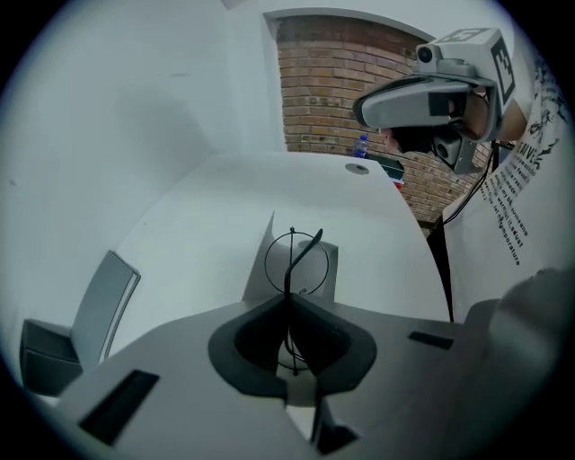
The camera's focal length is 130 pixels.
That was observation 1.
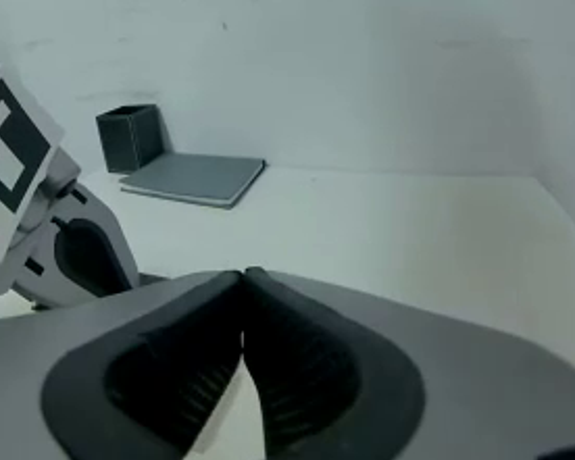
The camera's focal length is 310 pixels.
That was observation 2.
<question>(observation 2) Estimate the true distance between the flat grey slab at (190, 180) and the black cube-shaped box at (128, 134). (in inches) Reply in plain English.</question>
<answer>Straight line: 6.0 in.</answer>
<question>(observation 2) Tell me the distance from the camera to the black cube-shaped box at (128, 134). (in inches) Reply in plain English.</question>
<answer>Maybe 20.3 in.</answer>
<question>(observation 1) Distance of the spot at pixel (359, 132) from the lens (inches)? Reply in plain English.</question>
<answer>Approximately 30.4 in.</answer>
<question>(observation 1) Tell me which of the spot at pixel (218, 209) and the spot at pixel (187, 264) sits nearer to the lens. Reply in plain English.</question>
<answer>It's the spot at pixel (187, 264).</answer>
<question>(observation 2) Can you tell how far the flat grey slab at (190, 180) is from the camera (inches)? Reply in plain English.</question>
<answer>I'd say 20.7 in.</answer>
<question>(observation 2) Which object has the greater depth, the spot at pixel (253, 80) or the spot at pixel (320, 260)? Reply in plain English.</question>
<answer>I think the spot at pixel (253, 80).</answer>
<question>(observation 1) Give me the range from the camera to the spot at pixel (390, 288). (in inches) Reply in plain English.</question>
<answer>Approximately 5.8 in.</answer>
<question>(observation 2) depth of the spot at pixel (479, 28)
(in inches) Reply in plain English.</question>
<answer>Its depth is about 14.6 in.</answer>
